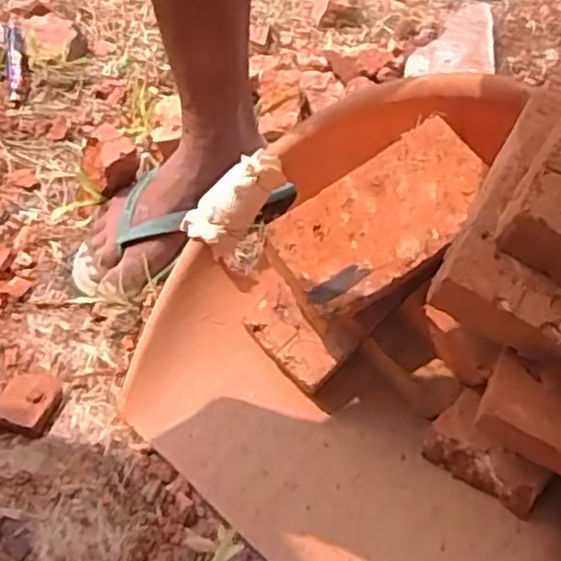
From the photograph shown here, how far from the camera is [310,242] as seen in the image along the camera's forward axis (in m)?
0.46

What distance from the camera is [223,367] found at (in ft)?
1.86

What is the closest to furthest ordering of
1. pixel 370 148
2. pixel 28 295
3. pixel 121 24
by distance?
pixel 370 148 → pixel 28 295 → pixel 121 24

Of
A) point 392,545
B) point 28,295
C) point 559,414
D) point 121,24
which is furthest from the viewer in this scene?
point 121,24

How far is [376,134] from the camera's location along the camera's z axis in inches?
20.98

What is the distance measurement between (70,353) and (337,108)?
0.31 m

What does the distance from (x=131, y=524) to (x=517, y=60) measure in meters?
0.65

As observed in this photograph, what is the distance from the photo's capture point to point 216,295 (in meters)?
0.57

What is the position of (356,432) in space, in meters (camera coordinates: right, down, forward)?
(0.058, 0.113, 0.539)

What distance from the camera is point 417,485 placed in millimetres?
513

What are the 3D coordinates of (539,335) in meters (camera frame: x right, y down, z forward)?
(0.145, 0.030, 0.394)

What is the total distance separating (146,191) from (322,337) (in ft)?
0.76

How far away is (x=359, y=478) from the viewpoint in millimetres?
520

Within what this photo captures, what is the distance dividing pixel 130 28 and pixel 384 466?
66.5 cm

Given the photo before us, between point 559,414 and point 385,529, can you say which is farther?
point 385,529

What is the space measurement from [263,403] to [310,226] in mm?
166

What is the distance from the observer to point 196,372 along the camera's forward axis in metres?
0.56

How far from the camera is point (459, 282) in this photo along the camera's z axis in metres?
0.40

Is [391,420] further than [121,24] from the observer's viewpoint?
No

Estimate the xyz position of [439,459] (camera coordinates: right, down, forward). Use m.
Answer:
(0.114, 0.126, 0.512)

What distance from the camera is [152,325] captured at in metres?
0.56

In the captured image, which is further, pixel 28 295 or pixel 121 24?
pixel 121 24

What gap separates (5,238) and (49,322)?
0.11 meters
